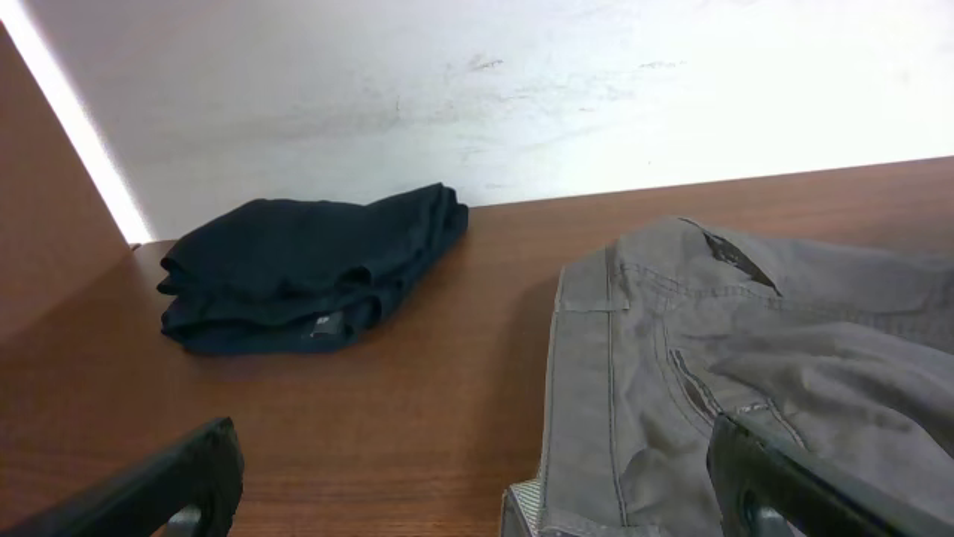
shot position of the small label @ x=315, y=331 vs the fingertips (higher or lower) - higher
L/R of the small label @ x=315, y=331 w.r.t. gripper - left
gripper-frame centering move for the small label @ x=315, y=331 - 14 centimetres left / 16 centimetres down
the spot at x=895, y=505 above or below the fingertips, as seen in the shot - below
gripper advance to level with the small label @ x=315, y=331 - 28 centimetres
